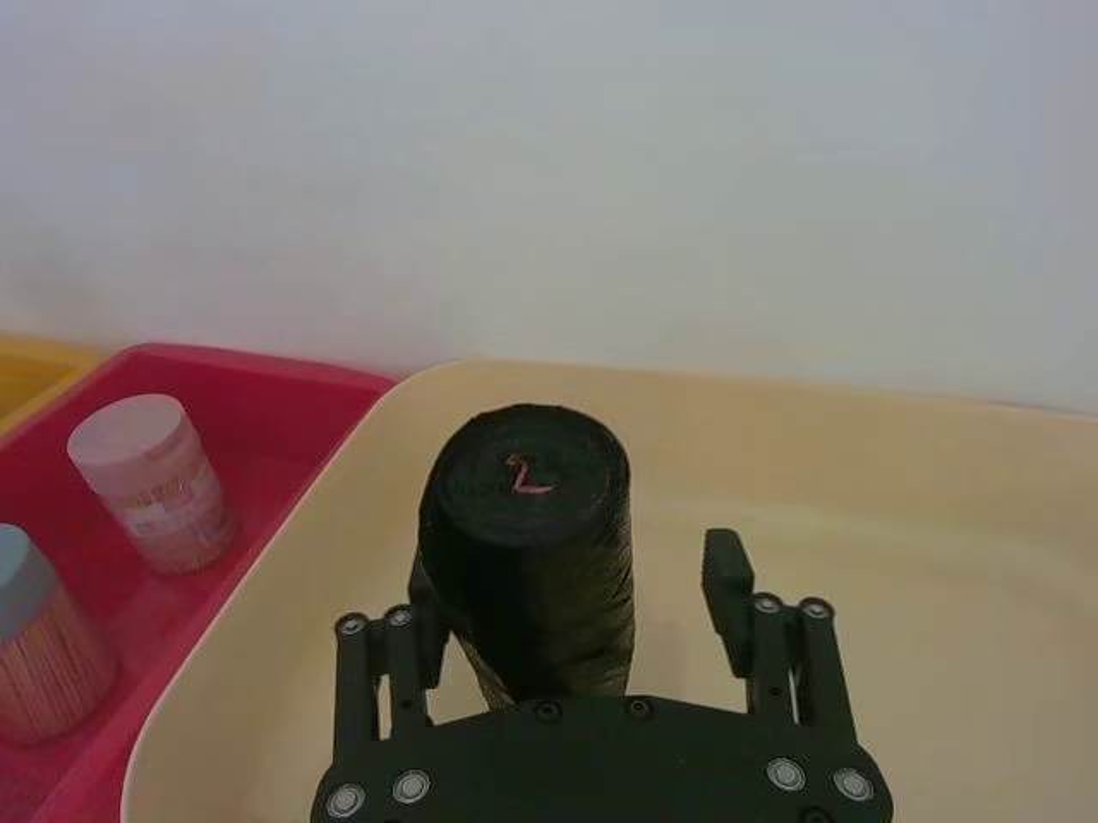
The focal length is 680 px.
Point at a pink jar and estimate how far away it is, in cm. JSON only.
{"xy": [139, 455], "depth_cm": 29.0}
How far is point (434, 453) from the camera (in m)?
0.35
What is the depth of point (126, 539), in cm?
35.5
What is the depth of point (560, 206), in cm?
29.1
